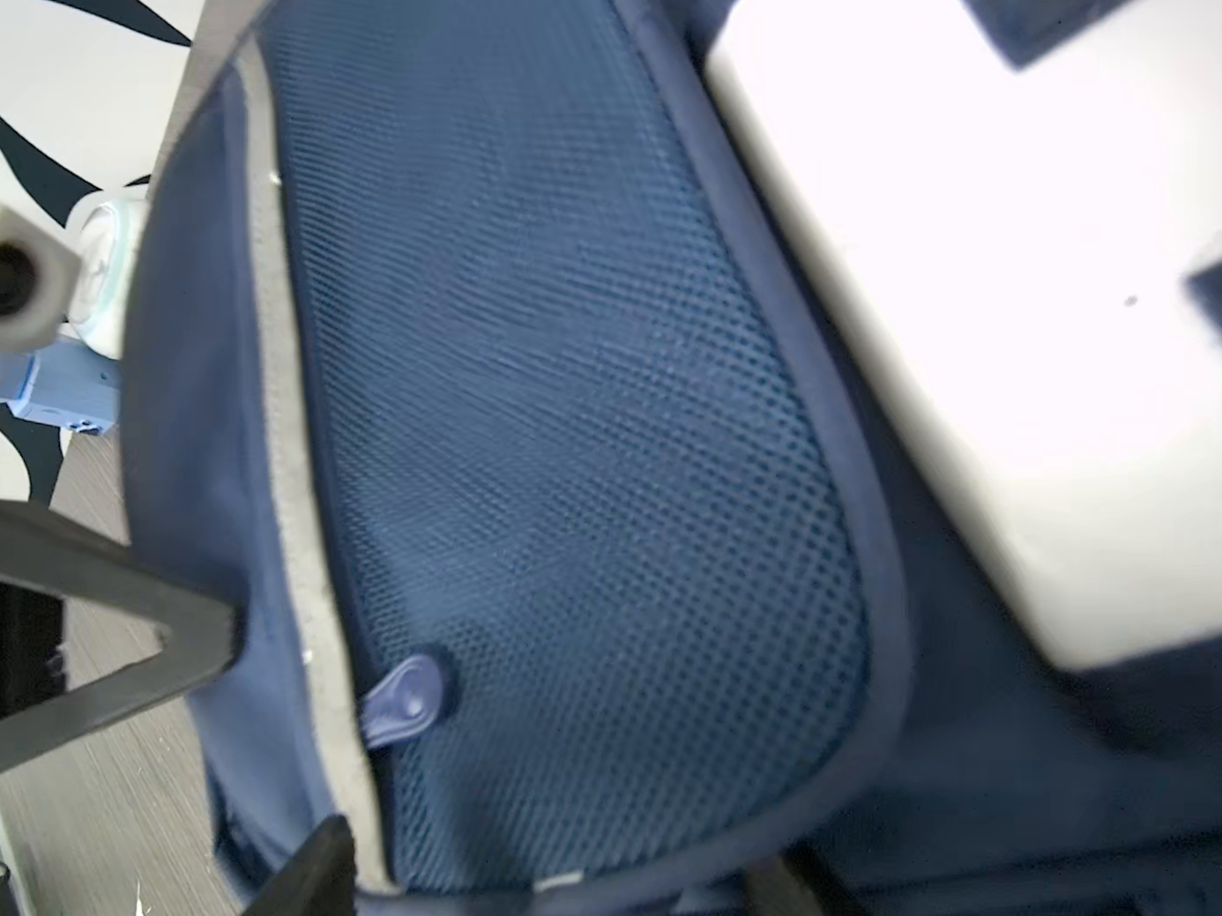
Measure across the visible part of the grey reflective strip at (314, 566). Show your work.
True span ≈ 17.3 cm
Edges: (246, 134), (366, 890)
Span in pixels = √((366 - 246)² + (890 - 134)²) = 765 px
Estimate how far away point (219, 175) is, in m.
0.165
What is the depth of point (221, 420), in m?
0.149
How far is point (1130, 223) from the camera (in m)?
0.068
